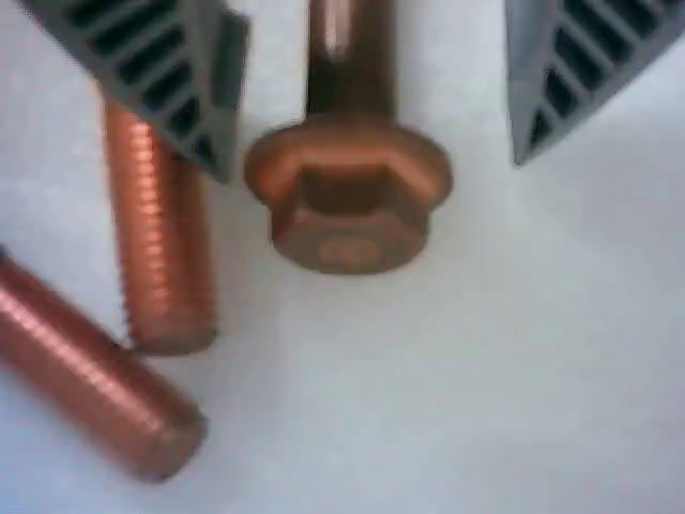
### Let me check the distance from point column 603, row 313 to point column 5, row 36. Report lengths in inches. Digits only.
6.7

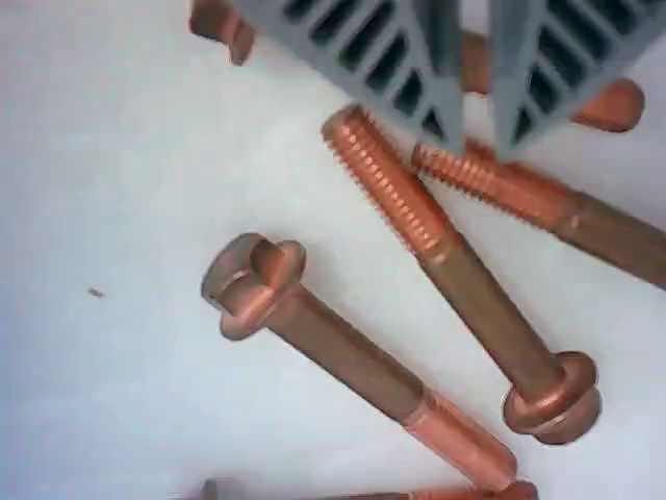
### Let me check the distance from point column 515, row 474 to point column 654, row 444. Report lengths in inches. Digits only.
1.7

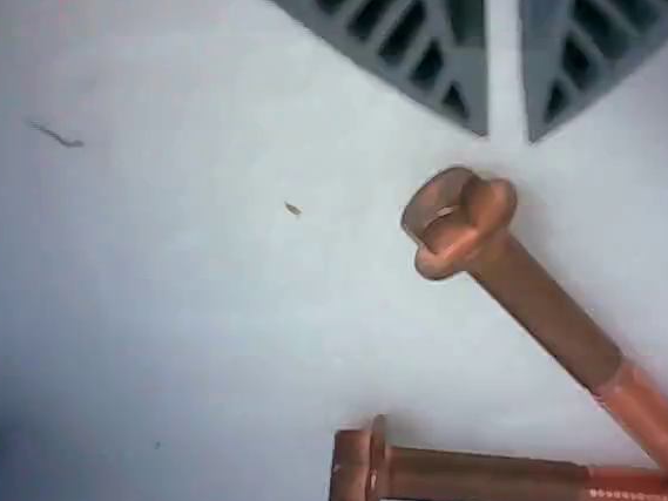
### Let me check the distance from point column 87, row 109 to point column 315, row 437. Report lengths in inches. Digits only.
4.7

